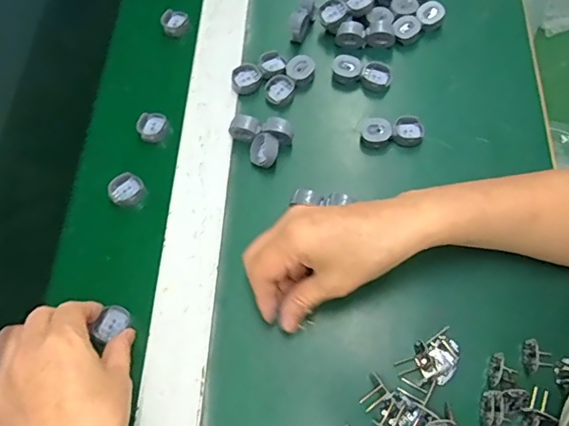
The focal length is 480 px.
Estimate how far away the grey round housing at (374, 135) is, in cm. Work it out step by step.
Endpoints: (359, 133), (392, 133)
Real size ≈ 3.1 cm
Size in the image = 392 - 359 = 33 px
Depth = focal length · real size / size in the image = 480 · 3.1 / 33 = 45.1 cm
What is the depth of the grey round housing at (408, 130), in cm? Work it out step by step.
Endpoints: (392, 132), (424, 131)
Real size ≈ 2.9 cm
Size in the image = √((424 - 392)² + (132 - 131)²) = 32 px
Depth = focal length · real size / size in the image = 480 · 2.9 / 32 = 43.5 cm
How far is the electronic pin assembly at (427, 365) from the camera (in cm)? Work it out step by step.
Endpoints: (402, 392), (454, 340)
Real size ≈ 5.6 cm
Size in the image = √((454 - 402)² + (392 - 340)²) = 74 px
Depth = focal length · real size / size in the image = 480 · 5.6 / 74 = 36.3 cm
